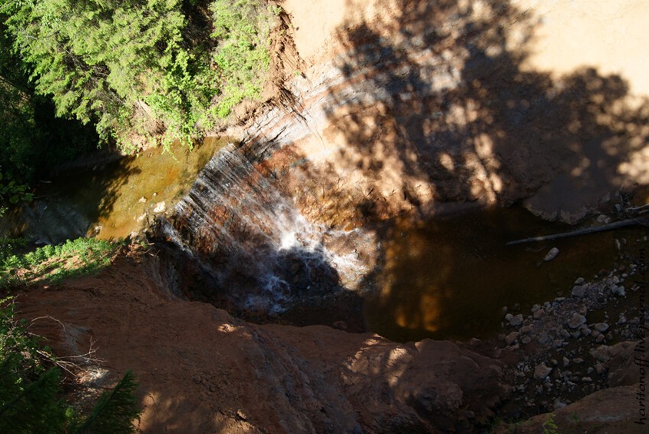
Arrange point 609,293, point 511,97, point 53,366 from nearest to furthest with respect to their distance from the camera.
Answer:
point 53,366
point 609,293
point 511,97

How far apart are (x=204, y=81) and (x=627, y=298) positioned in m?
10.6

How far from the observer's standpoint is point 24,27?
41.0 ft

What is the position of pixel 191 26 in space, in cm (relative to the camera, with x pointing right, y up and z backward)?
(-349, 501, -1250)

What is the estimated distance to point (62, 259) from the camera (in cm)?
942

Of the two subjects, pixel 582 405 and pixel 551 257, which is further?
pixel 551 257

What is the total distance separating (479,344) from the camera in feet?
30.3

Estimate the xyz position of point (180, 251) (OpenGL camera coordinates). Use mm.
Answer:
(-3327, -795, -10947)

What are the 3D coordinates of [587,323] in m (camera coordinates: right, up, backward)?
(4.71, -1.90, -8.52)

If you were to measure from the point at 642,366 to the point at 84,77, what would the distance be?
14.0 meters

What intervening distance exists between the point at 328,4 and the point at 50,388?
995 centimetres

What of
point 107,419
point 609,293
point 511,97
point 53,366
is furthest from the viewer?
point 511,97

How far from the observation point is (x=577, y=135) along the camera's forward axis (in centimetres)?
1021

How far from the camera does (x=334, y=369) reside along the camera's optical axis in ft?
25.6

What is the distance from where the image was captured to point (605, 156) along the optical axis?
9957 millimetres

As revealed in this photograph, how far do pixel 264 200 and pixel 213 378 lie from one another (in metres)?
6.01

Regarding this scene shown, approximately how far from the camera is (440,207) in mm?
11357

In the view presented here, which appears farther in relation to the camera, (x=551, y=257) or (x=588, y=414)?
(x=551, y=257)

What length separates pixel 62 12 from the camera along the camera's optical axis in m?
11.5

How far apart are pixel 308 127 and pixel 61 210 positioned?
26.4ft

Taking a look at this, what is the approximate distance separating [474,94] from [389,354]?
20.2 feet

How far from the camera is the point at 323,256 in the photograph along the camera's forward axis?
454 inches
